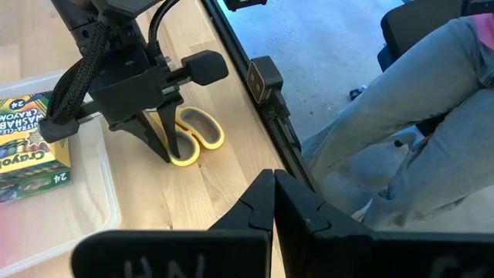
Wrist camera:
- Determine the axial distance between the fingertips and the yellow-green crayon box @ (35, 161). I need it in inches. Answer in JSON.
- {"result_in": 5.5}
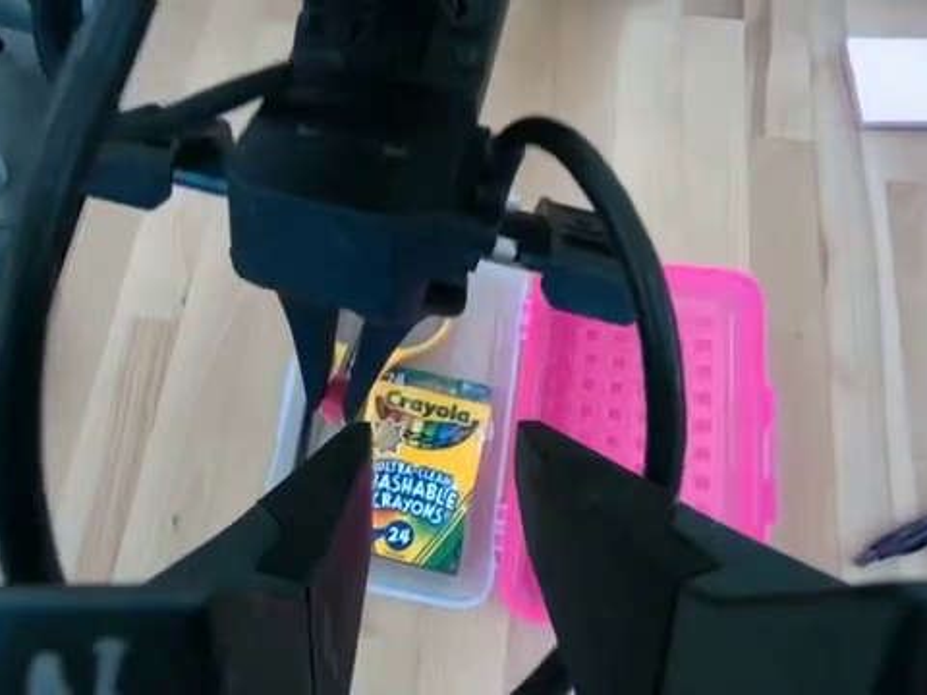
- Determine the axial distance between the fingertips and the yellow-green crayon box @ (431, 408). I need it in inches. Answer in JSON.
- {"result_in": 9.3}
